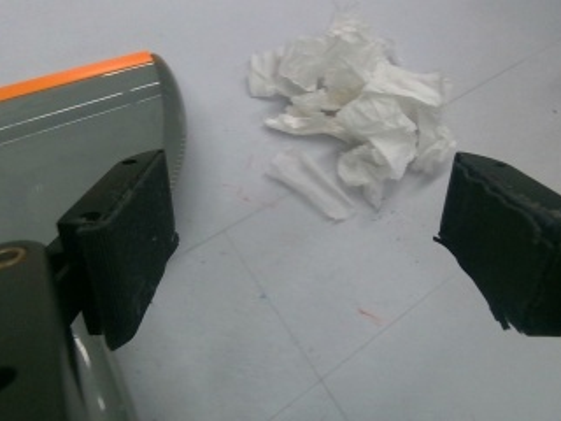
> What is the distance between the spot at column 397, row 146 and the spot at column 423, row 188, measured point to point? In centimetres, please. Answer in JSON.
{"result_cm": 3.7}
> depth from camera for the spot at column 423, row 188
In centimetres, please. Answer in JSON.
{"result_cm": 23.1}
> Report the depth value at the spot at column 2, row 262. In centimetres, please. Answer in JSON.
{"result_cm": 7.1}
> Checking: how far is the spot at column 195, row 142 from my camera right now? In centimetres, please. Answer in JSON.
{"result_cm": 22.8}
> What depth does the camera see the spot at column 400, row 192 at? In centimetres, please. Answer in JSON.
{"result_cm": 22.8}
